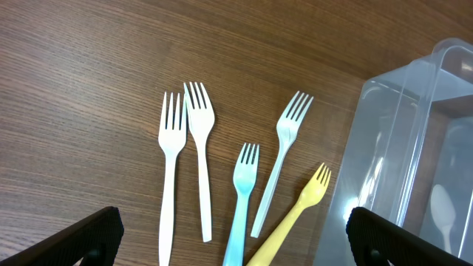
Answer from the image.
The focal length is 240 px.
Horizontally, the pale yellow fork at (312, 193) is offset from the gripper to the right.
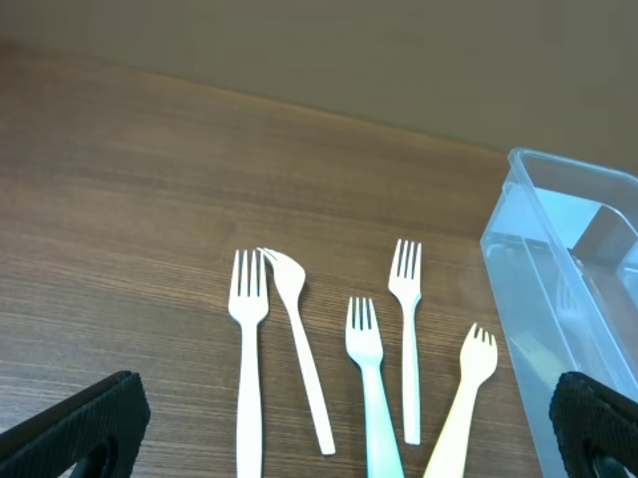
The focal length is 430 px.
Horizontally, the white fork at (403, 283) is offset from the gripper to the right.
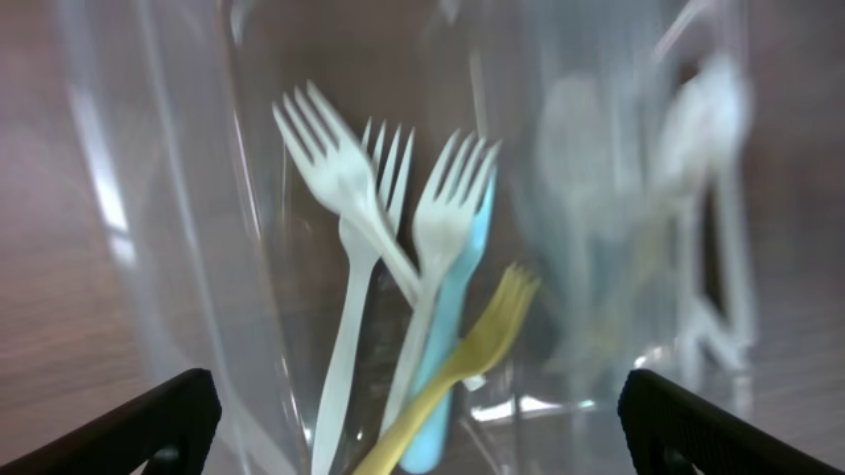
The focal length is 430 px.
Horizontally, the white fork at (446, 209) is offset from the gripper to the right.
